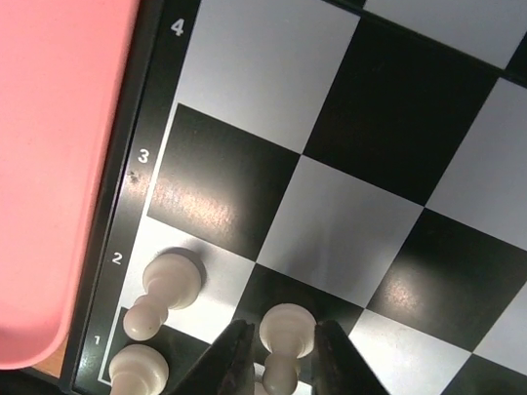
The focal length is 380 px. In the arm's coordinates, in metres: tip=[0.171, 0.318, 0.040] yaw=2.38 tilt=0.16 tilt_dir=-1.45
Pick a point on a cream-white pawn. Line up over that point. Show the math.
Cream-white pawn: at (288, 325)
Spot straight below the gripper: (287, 342)
Error right in the image ≈ -0.001 m
Error up in the image ≈ 0.002 m
Image right, in the arm's axes = (cos(yaw), sin(yaw)) = (cos(2.38), sin(2.38)) = (-0.724, 0.690)
Image up, in the arm's axes = (-sin(yaw), cos(yaw)) = (-0.690, -0.724)
Move = error right · image right + error up · image up = -0.001 · (-0.724, 0.690) + 0.002 · (-0.690, -0.724) = (-0.001, -0.002) m
Target = tip + move = (0.171, 0.318) + (-0.001, -0.002) = (0.170, 0.316) m
Length of the move = √((-0.001)² + (-0.002)²) = 0.002 m
Lined up to begin with (within 0.02 m)? 0.002 < 0.02, so yes
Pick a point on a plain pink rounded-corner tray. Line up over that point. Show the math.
Plain pink rounded-corner tray: at (52, 34)
Spot straight below the gripper: (287, 342)
Error right in the image ≈ -0.065 m
Error up in the image ≈ 0.073 m
Image right, in the arm's axes = (cos(yaw), sin(yaw)) = (cos(2.38), sin(2.38)) = (-0.724, 0.690)
Image up, in the arm's axes = (-sin(yaw), cos(yaw)) = (-0.690, -0.724)
Move = error right · image right + error up · image up = -0.065 · (-0.724, 0.690) + 0.073 · (-0.690, -0.724) = (-0.003, -0.098) m
Target = tip + move = (0.171, 0.318) + (-0.003, -0.098) = (0.168, 0.220) m
Length of the move = √((-0.003)² + (-0.098)²) = 0.098 m
Lined up to begin with (within 0.02 m)? 0.098 ≥ 0.02, so no
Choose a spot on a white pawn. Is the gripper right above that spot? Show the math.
White pawn: at (171, 278)
Spot straight below the gripper: (287, 342)
Error right in the image ≈ -0.031 m
Error up in the image ≈ 0.013 m
Image right, in the arm's axes = (cos(yaw), sin(yaw)) = (cos(2.38), sin(2.38)) = (-0.724, 0.690)
Image up, in the arm's axes = (-sin(yaw), cos(yaw)) = (-0.690, -0.724)
Move = error right · image right + error up · image up = -0.031 · (-0.724, 0.690) + 0.013 · (-0.690, -0.724) = (0.013, -0.031) m
Target = tip + move = (0.171, 0.318) + (0.013, -0.031) = (0.184, 0.287) m
Length of the move = √(0.013² + (-0.031)²) = 0.034 m
Lined up (within 0.02 m)? 0.034 ≥ 0.02, so no
